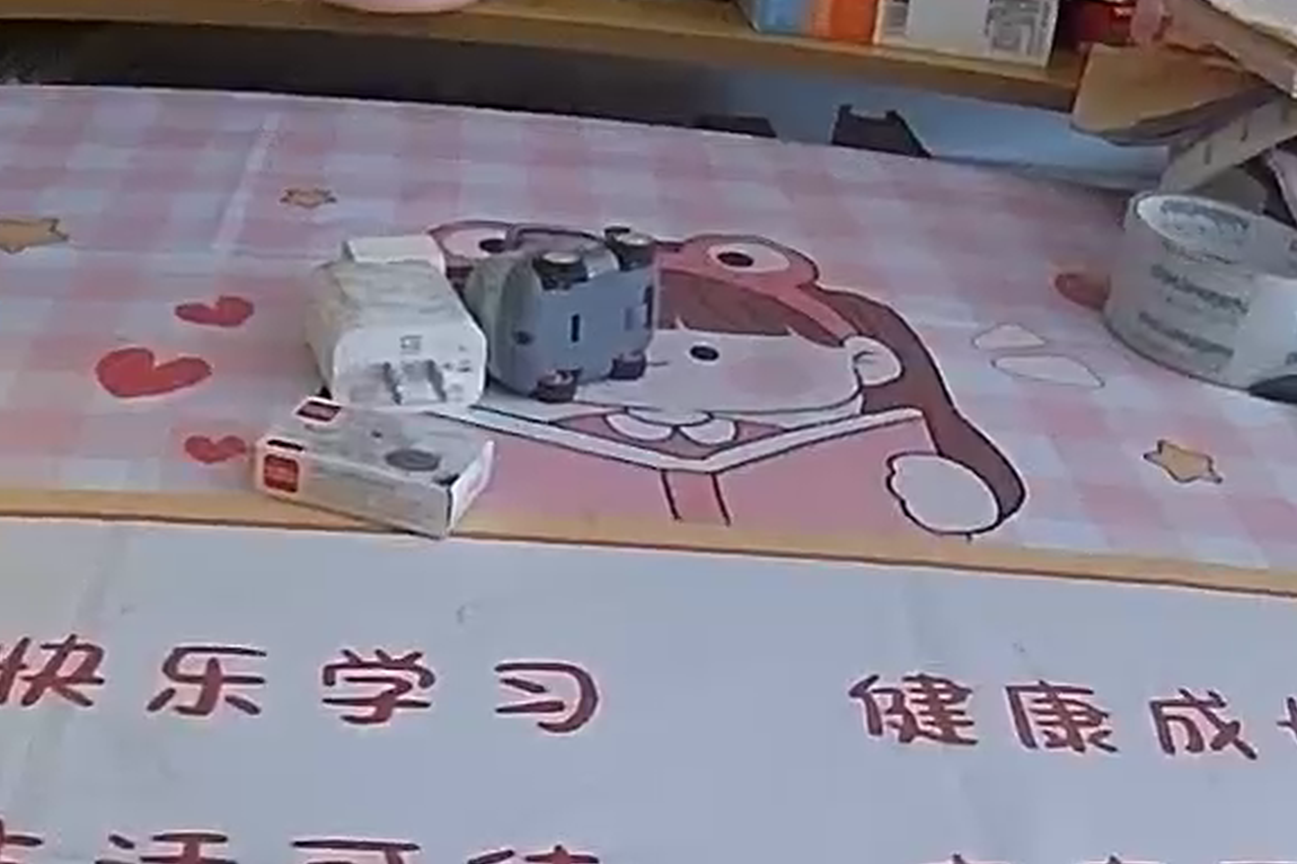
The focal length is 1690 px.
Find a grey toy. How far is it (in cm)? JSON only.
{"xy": [562, 310], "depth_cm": 47.9}
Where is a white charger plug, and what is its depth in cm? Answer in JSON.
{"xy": [395, 332], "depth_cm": 46.6}
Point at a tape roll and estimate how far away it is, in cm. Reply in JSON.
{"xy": [1219, 285], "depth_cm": 53.9}
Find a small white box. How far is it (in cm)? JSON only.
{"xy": [373, 470], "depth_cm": 42.4}
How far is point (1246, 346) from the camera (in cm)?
54.4
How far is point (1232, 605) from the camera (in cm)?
43.4
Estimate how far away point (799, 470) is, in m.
0.471
